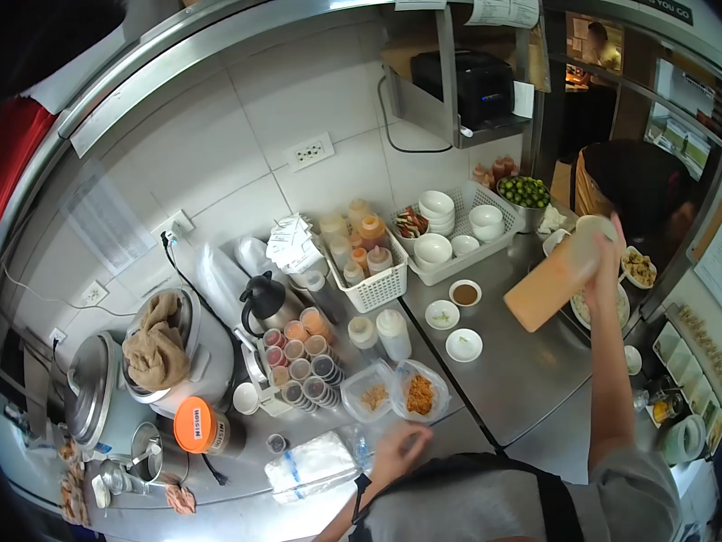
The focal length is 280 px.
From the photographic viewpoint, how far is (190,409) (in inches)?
20.91

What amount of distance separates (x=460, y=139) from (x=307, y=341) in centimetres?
53.5

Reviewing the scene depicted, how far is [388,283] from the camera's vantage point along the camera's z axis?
0.704 m

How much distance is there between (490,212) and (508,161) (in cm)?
28.3

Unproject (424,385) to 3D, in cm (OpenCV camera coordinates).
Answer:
(13.8, 25.4, 56.8)

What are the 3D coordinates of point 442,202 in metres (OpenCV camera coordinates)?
(0.246, -0.212, 0.812)

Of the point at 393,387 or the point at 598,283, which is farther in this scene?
the point at 393,387

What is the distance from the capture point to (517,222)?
0.762 metres

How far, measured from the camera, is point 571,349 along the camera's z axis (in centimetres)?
59.0

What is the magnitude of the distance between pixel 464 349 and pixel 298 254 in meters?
0.469

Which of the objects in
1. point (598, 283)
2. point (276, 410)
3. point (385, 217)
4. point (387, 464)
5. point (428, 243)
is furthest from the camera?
point (385, 217)

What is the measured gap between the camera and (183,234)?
639mm

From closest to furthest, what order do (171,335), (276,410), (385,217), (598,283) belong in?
(598,283), (171,335), (276,410), (385,217)

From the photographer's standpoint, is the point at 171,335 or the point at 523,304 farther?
the point at 171,335

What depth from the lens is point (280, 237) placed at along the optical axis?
705 millimetres

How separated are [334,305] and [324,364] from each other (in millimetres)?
226

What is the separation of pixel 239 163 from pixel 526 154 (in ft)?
2.916

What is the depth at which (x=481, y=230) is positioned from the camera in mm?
787

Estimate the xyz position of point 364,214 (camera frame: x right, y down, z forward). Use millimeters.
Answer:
(9, -153, 736)

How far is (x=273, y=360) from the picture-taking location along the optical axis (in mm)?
636

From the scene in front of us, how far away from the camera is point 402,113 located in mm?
614

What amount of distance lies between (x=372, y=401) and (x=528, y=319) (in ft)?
1.315

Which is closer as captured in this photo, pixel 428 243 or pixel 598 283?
pixel 598 283
